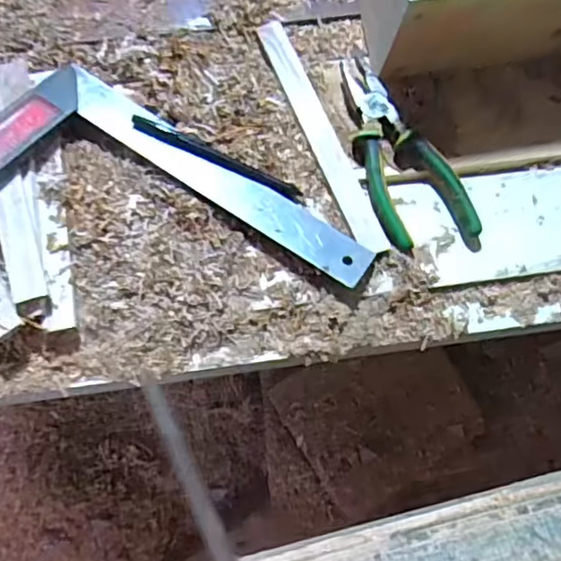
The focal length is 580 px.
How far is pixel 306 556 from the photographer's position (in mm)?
412

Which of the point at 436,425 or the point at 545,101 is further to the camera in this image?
the point at 436,425

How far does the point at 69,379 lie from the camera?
43.7cm

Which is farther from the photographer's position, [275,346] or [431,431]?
[431,431]

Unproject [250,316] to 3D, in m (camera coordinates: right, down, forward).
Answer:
(-0.023, 0.028, 0.452)

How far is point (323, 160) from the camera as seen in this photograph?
0.48m

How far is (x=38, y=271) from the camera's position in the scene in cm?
41.9

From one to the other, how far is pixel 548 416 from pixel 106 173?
2.282ft

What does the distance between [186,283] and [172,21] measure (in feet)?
0.79

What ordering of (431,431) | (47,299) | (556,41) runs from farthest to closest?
1. (431,431)
2. (556,41)
3. (47,299)

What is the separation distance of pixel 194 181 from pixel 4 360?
7.71 inches

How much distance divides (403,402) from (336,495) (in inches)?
5.93

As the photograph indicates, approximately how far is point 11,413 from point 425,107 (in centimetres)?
71.2

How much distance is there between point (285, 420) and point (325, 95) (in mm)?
445

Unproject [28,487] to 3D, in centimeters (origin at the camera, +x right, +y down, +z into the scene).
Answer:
(-34.2, 28.0, 79.3)

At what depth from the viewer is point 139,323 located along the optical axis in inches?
17.19

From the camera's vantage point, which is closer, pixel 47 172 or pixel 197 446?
pixel 47 172

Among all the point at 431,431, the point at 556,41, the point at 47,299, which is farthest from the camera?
the point at 431,431

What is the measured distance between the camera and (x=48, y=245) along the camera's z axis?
442 millimetres

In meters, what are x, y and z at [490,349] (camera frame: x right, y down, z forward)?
(0.300, 0.098, 0.836)

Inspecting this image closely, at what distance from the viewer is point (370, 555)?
1.304ft

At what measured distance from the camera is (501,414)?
2.787 ft

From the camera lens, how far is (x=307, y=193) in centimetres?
47.8
